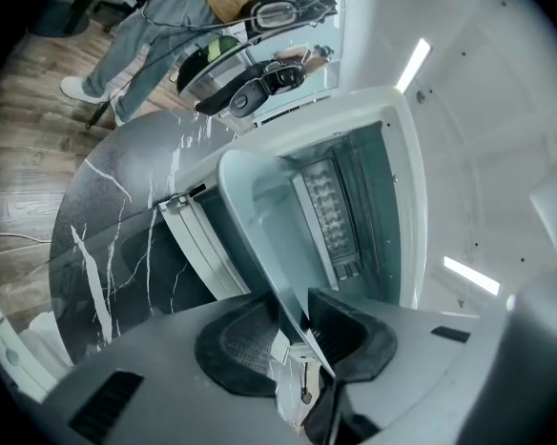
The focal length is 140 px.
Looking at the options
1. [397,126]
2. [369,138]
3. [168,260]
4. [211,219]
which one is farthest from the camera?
[211,219]

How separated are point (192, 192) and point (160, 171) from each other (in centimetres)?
6.0

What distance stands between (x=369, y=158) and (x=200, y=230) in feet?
0.68

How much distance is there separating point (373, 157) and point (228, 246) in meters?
0.20

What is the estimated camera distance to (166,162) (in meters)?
0.16

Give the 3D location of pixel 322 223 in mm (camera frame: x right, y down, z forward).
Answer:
(121, 3, 380)

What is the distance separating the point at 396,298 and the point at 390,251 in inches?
3.49

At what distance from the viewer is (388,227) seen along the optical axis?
0.486 ft

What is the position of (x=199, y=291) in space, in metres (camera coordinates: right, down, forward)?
(-0.095, 0.082, 0.154)

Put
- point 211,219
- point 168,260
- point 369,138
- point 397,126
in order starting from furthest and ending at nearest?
1. point 211,219
2. point 168,260
3. point 369,138
4. point 397,126

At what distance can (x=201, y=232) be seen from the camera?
0.517 feet

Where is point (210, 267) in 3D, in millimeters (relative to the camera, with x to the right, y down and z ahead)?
(-80, 52, 157)

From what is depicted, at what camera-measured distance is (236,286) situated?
7.09 inches

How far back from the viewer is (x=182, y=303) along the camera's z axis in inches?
5.06

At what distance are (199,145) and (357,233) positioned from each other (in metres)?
0.39

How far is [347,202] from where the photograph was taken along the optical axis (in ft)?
0.99

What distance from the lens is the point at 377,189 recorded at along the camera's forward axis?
144 millimetres

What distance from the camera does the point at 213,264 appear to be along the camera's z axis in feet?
0.53

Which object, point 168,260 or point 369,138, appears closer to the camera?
point 369,138

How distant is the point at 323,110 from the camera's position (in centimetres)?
9.2

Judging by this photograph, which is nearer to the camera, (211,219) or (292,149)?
(292,149)

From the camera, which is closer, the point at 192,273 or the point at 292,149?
the point at 292,149

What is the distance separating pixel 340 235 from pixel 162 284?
0.39m
